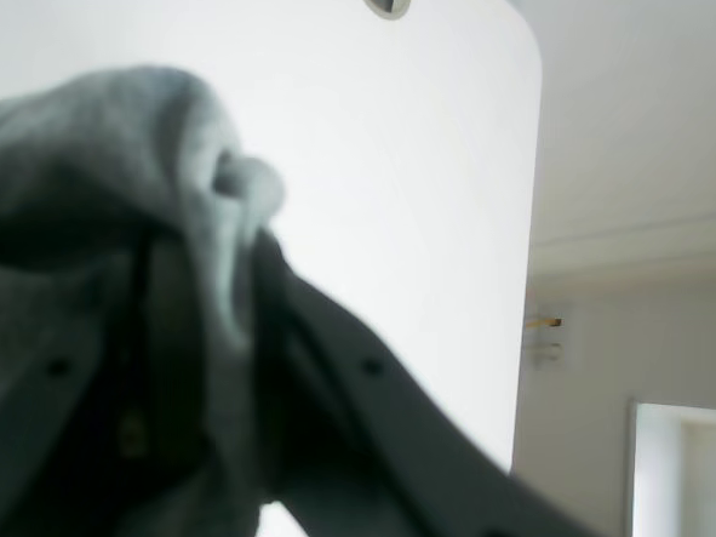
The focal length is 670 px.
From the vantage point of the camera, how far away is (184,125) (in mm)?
99

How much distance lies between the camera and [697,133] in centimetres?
96.4

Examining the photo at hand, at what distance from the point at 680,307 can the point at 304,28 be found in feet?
3.881

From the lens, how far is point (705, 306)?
1.383m

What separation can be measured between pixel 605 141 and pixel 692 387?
613 mm

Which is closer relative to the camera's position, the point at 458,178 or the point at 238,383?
the point at 238,383

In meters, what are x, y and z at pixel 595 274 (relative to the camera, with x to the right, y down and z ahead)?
(0.457, 0.016, 1.456)

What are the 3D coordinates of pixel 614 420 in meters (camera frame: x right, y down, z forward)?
(0.499, 0.307, 1.453)

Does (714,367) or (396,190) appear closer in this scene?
(396,190)

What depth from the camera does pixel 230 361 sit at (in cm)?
9.2

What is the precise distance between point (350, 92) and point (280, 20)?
0.232 ft

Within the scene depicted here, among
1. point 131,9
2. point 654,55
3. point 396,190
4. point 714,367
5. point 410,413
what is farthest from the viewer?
point 714,367

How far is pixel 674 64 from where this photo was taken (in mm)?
839

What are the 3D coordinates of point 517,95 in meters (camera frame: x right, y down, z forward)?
(0.134, -0.151, 0.634)

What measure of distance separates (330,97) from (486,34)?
216mm

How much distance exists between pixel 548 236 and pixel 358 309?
0.938 metres

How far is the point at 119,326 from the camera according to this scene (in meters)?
0.089

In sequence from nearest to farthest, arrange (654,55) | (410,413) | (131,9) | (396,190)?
(410,413)
(131,9)
(396,190)
(654,55)

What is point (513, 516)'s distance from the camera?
6.5 cm

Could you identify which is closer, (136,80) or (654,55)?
(136,80)

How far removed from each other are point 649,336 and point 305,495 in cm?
145.9

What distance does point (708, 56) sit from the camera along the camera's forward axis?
32.39 inches

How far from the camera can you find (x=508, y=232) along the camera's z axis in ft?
1.960
